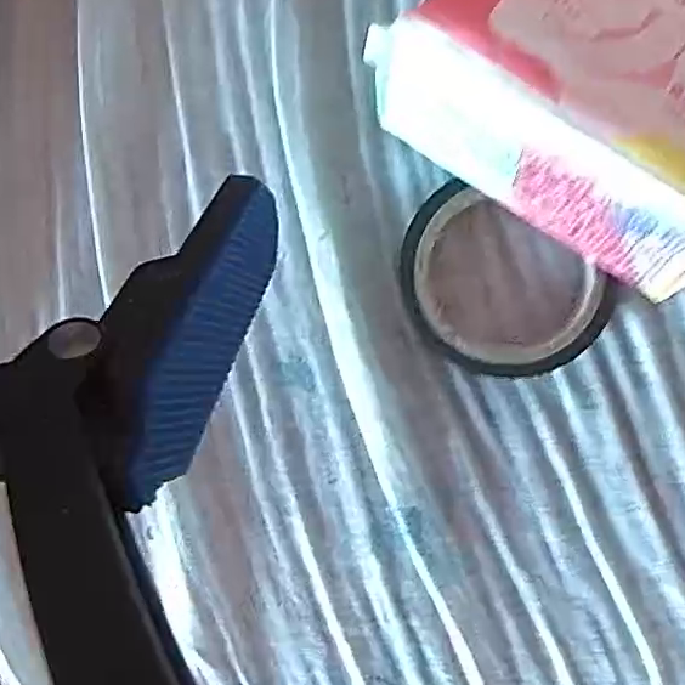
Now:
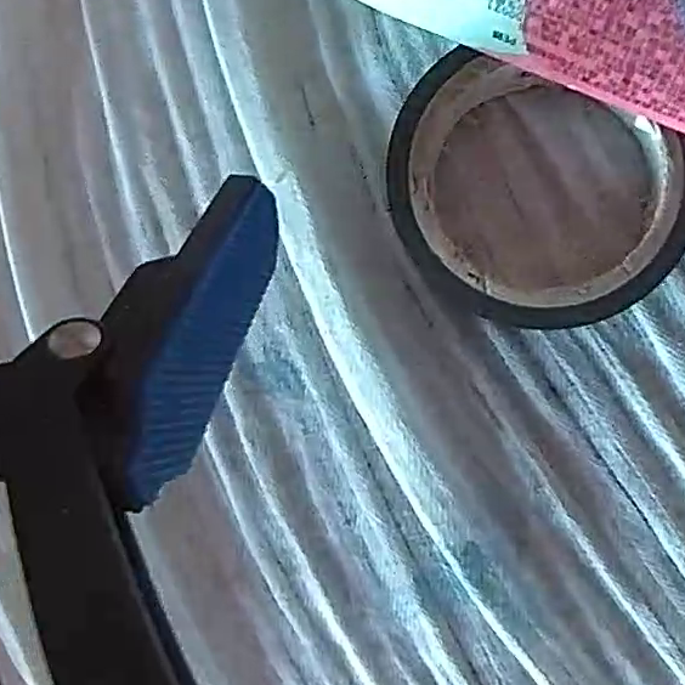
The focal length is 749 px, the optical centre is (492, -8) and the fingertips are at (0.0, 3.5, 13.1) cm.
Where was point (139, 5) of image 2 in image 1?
[219, 79]
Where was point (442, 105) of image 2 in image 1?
[446, 210]
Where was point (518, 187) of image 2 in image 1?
[489, 272]
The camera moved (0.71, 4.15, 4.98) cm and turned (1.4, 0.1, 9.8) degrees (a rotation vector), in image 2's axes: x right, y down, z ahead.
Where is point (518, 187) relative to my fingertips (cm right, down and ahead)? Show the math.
Match in image 1: (489, 272)
Lens distortion: too large to triangulate
Depth by eye ~ 13.8 cm
Right of the camera = (x - centre x) * depth / focal length = (518 - 492) * 13.8 / 749 = 0.5 cm
Down from the camera = (y - centre y) * depth / focal length = (187 - (-8)) * 13.8 / 749 = 3.6 cm
From the fingertips = (right, down, depth) - fingertips = (0.5, 3.6, 13.8) - (0.0, 3.5, 13.1) = (0.5, 0.1, 0.7) cm
If I closed now, would that point be between the fingertips? maybe
